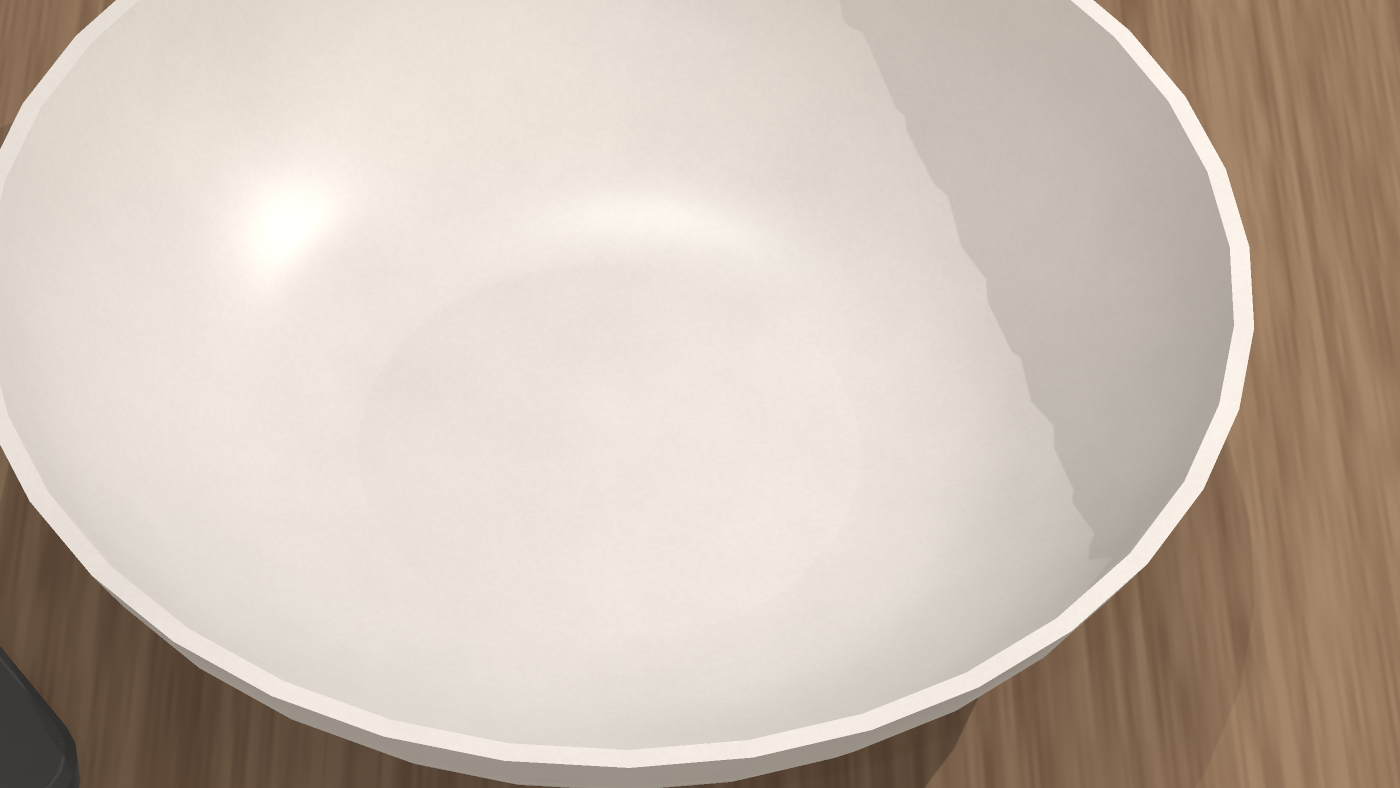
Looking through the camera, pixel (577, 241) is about 66 centimetres away.
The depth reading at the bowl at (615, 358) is 64 centimetres.
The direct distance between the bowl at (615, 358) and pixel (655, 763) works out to 12 centimetres.
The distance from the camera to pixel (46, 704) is 59 centimetres.
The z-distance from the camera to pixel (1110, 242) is 63 centimetres.
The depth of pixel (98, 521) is 58 centimetres.
